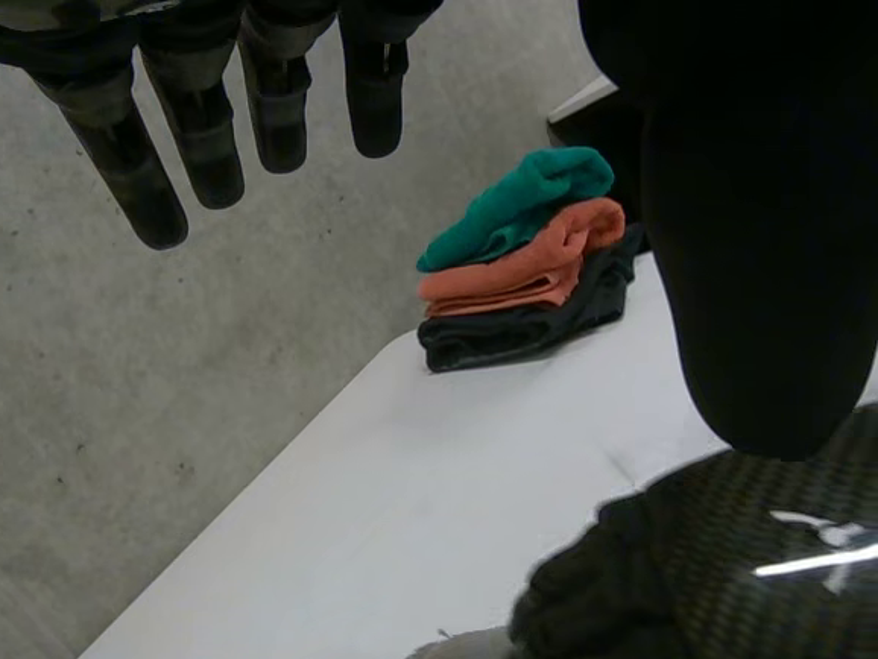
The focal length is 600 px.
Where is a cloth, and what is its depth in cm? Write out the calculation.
Location: (502, 220)
Endpoints: (418, 269), (598, 153)
Size in the image = sqrt((598 - 418)^2 + (269 - 153)^2) = 214 px
True size: about 24.0 cm
Distance = focal length * true size / size in the image = 600 * 24.0 / 214 = 67.3 cm
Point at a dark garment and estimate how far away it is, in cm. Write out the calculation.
Location: (494, 337)
Endpoints: (427, 363), (633, 268)
Size in the image = sqrt((633 - 427)^2 + (363 - 268)^2) = 227 px
True size: about 25.9 cm
Distance = focal length * true size / size in the image = 600 * 25.9 / 227 = 68.5 cm
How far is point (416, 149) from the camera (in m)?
1.191
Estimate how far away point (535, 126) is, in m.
1.616
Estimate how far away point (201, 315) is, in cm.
77.4
